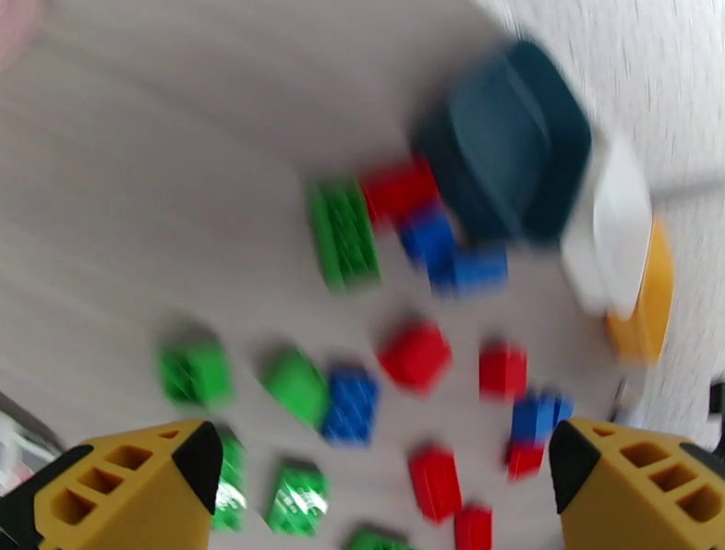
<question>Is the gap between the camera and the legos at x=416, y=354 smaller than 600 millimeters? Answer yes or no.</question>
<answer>yes</answer>
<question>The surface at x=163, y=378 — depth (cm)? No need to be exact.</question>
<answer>19 centimeters</answer>
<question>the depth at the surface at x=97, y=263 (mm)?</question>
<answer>185 millimeters</answer>
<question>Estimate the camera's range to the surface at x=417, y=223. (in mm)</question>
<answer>289 millimeters</answer>
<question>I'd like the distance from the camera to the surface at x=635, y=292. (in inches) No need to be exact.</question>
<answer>16 inches</answer>
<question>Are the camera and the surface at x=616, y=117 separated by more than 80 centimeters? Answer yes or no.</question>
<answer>no</answer>
